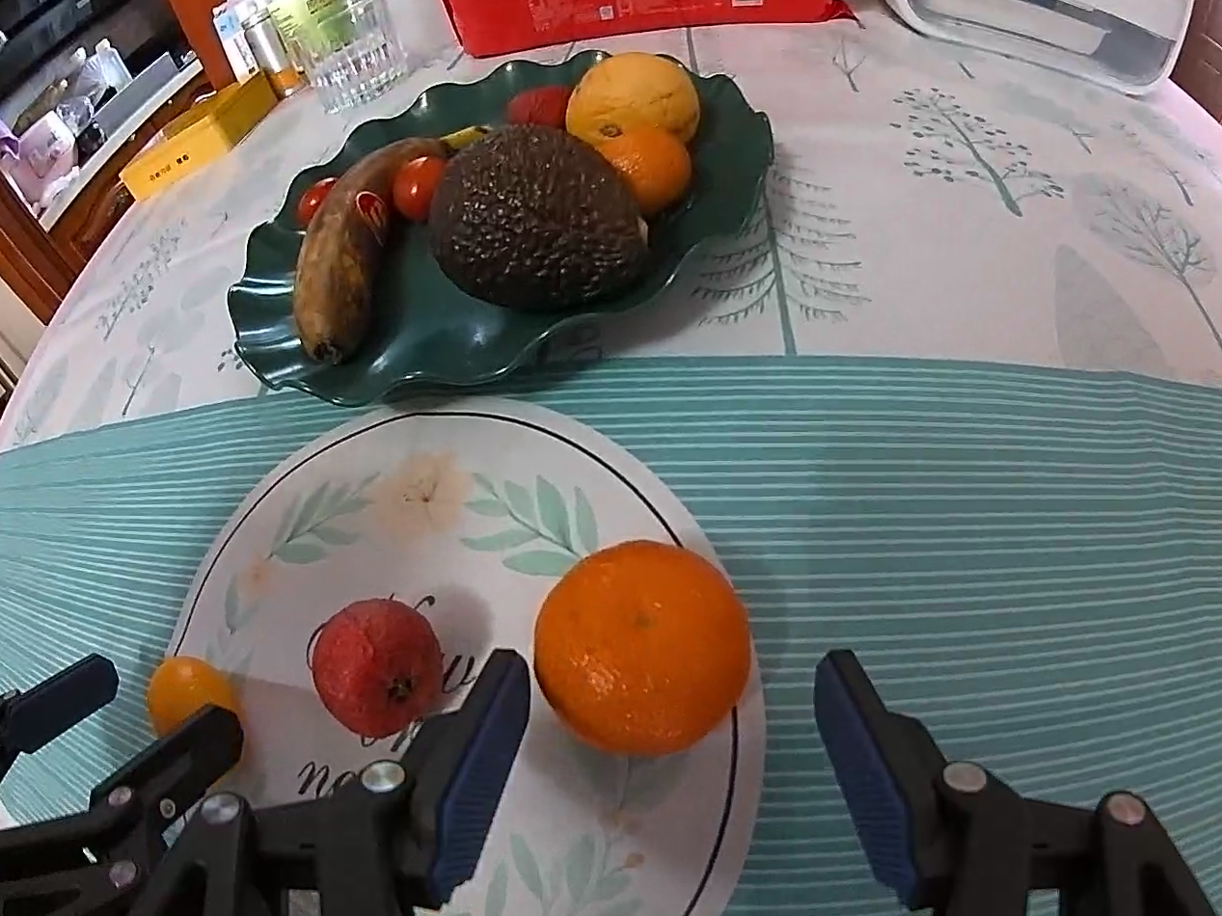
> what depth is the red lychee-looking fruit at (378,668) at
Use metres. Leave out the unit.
0.119
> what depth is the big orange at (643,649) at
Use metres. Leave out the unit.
0.109
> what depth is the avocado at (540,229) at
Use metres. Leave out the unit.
0.149
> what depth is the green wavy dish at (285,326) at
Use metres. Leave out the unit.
0.190
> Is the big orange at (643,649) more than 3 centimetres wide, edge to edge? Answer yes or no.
Yes
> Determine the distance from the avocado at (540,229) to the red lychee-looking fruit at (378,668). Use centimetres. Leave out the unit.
12.2
